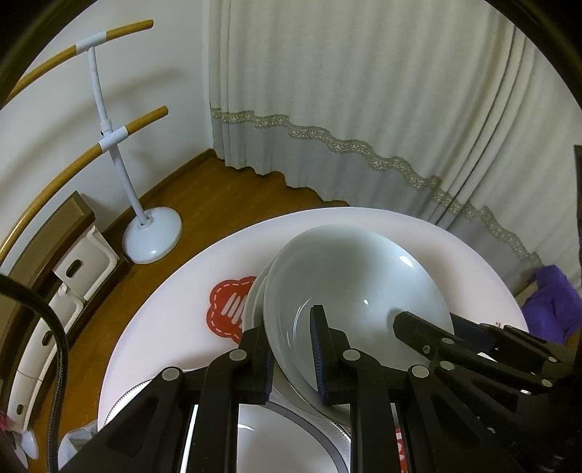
the white floor stand located at (149, 233) distance to camera ... 107.2 centimetres
depth to the grey-rimmed plate located at (291, 440) ... 14.2 centimetres
true distance the white floor stand located at (149, 233) to the grey-rimmed plate located at (291, 440) ... 122.7 centimetres
sensor-to-point at (294, 160) distance ... 124.5 centimetres
the point at (196, 218) distance from viewpoint ... 122.5 centimetres
nearer to lens (the point at (214, 149) / the point at (196, 206)) ... the point at (196, 206)
the point at (425, 210) depth estimate ... 103.2 centimetres
